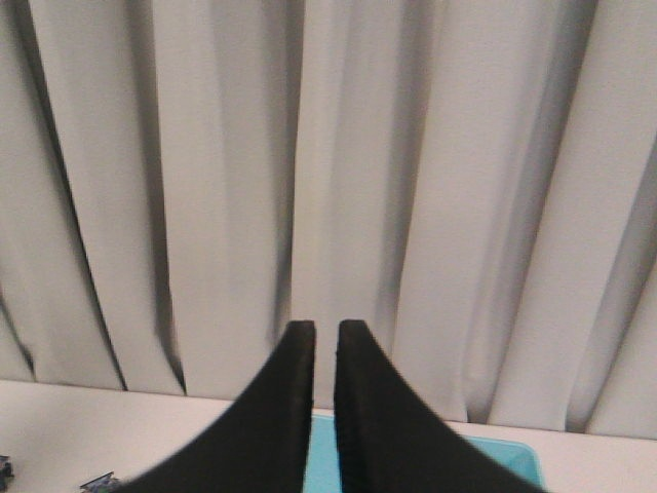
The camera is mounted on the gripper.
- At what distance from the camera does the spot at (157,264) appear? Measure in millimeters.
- 542 millimeters
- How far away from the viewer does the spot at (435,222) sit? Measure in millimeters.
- 475 millimeters
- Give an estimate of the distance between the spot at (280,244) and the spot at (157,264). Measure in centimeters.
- 14 centimeters
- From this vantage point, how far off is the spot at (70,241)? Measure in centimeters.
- 53 centimeters
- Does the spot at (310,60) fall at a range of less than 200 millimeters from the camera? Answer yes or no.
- no
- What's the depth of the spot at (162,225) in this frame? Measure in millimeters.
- 525 millimeters
